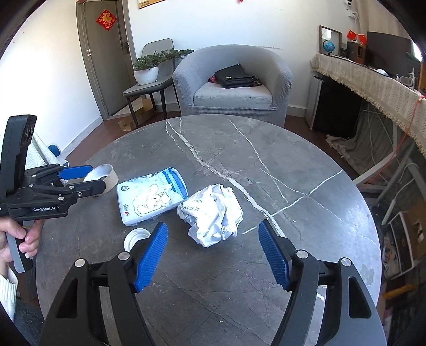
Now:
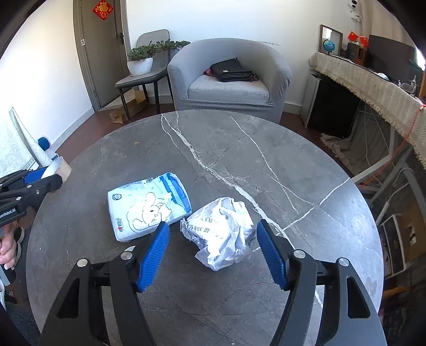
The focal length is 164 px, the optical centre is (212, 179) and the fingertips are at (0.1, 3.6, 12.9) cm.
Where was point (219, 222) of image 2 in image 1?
[208, 203]
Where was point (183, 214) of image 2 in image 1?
[180, 200]
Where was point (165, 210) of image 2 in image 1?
[166, 198]
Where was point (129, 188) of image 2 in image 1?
[136, 181]
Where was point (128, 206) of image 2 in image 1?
[134, 195]
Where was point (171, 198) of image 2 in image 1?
[171, 188]
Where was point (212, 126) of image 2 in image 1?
[212, 129]
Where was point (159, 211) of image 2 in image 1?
[160, 198]
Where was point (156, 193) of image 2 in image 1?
[158, 184]
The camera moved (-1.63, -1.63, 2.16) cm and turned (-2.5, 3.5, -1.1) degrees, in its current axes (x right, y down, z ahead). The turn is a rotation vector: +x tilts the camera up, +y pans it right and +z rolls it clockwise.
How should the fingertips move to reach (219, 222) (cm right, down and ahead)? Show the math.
Match in image 1: (208, 203)
Lens distortion: small
With the camera's turn undone = (208, 203) rotated by (2.5, -3.5, 1.1) degrees = (198, 196)
Parallax in y = 196 - 222 = -26 px
Pixels from centre = 196 - 179 = 17 px
Depth = (focal length * move down - pixels from centre * move ahead) / parallax = (164 * (-1.63) - 17 * 2.16) / (-26) = (-267.32 - 36.72) / (-26) = -304.04 / (-26) = 11.7 cm
Right of the camera = (x - centre x) * depth / focal length = (219 - 212) * 11.7 / 164 = 0.5 cm
Down from the camera = (y - centre y) * depth / focal length = (222 - 179) * 11.7 / 164 = 3.1 cm
Offset = (right, down, depth) - fingertips = (0.5, 3.1, 11.7) - (0.1, 3.6, 12.9) = (0.4, -0.5, -1.2) cm
Between the fingers? yes
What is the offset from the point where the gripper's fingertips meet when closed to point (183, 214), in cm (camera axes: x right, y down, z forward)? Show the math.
Match in image 1: (180, 200)
Lens distortion: small
With the camera's turn undone = (180, 200) rotated by (2.5, -3.5, 1.1) degrees = (169, 192)
Parallax in y = 192 - 214 = -22 px
Pixels from centre = 192 - 179 = 13 px
Depth = (focal length * move down - pixels from centre * move ahead) / parallax = (164 * (-1.63) - 13 * 2.16) / (-22) = (-267.32 - 28.08) / (-22) = -295.4 / (-22) = 13.4 cm
Right of the camera ~ -2.5 cm
Down from the camera ~ 3.0 cm
Offset = (right, down, depth) - fingertips = (-2.5, 3.0, 13.4) - (0.1, 3.6, 12.9) = (-2.6, -0.6, 0.5) cm
Between the fingers? maybe
